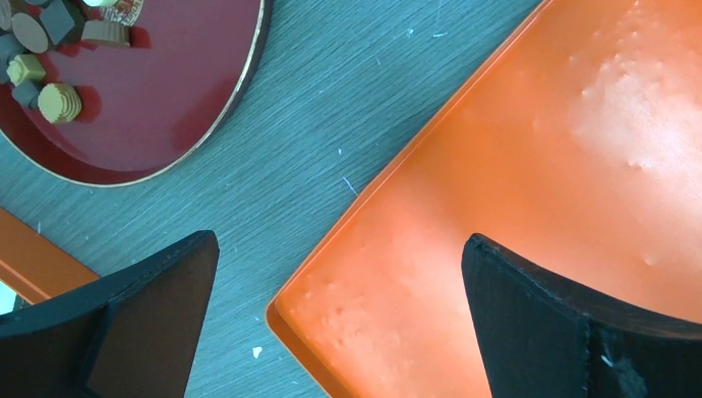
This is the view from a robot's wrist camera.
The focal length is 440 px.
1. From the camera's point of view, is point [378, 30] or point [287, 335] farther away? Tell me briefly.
Point [287, 335].
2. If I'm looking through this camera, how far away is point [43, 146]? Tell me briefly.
I'd say 36.5 centimeters.
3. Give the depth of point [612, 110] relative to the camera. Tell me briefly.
Point [612, 110] sits about 24.0 centimeters away.
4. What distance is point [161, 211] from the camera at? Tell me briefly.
Looks like 35.1 centimeters.
